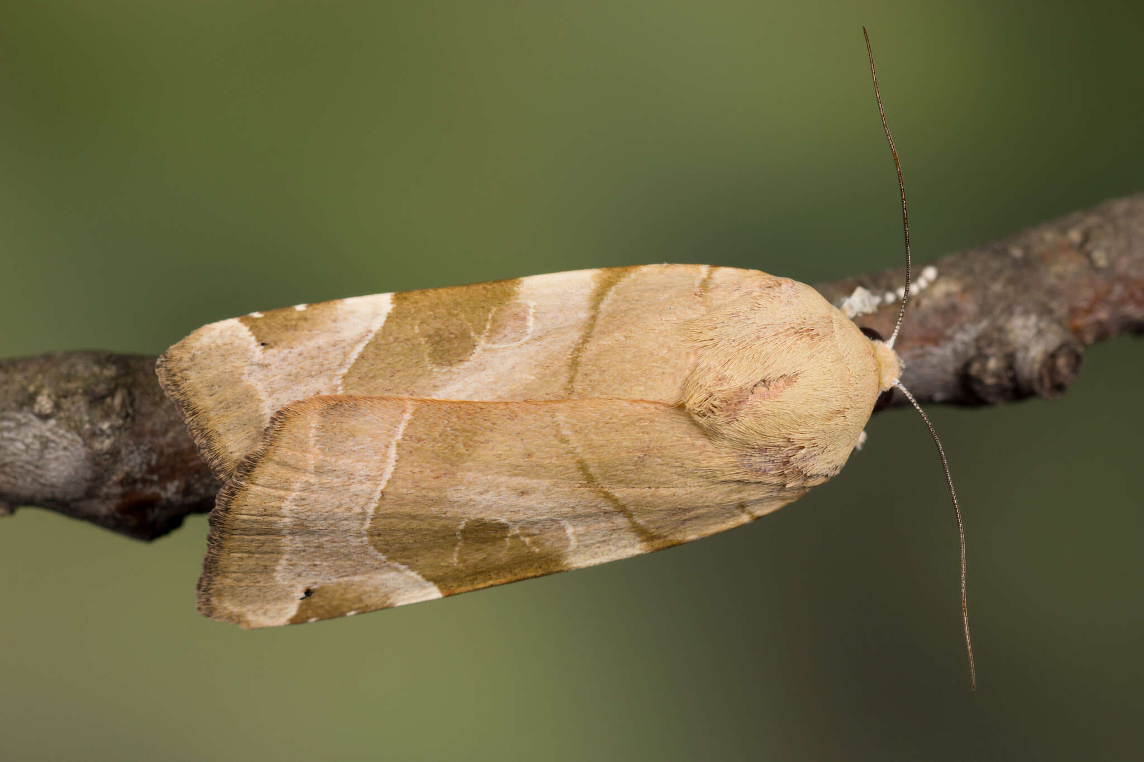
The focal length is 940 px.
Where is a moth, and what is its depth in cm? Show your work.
Position in the image: (513, 426)
Endpoints: (221, 478), (896, 358)
Apparent size = √((896 − 221)² + (478 − 358)²) = 686 px
True size ≈ 2.5 cm
Distance from the camera = focal length × true size ÷ apparent size = 940 × 2.5 ÷ 686 = 3.4 cm
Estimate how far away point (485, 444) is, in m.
0.033
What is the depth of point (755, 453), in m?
0.035
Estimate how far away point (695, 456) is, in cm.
3.5
